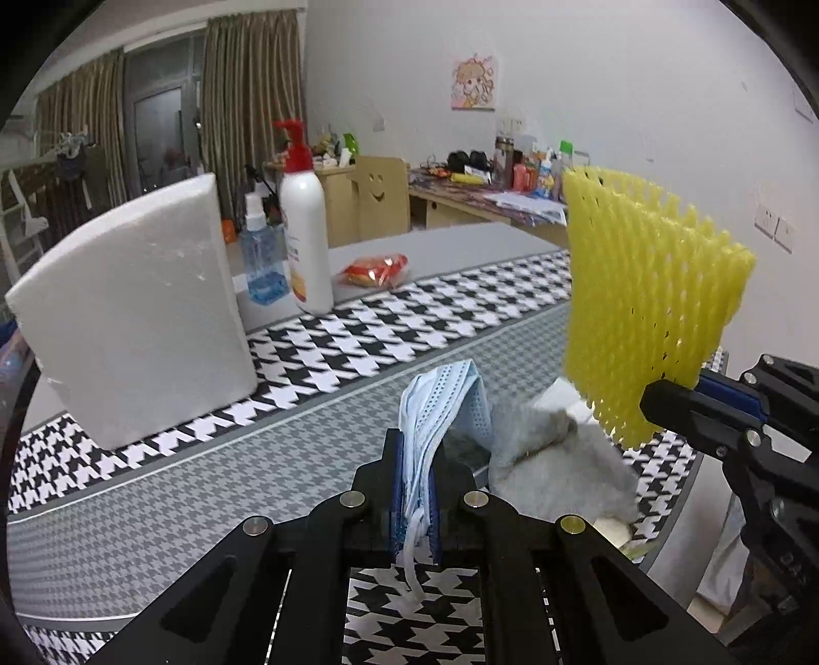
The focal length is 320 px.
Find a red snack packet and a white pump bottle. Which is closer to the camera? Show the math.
Red snack packet: at (376, 270), depth ≈ 36.0 cm
White pump bottle: at (305, 230), depth ≈ 26.1 cm
Comparison: 26.1 < 36.0
Closer to the camera: white pump bottle
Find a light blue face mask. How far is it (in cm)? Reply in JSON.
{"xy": [443, 404], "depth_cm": 12.1}
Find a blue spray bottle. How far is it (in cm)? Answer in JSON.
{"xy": [261, 256], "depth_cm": 30.9}
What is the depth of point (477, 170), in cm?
110.4
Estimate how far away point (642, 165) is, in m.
0.732
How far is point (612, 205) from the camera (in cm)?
7.1
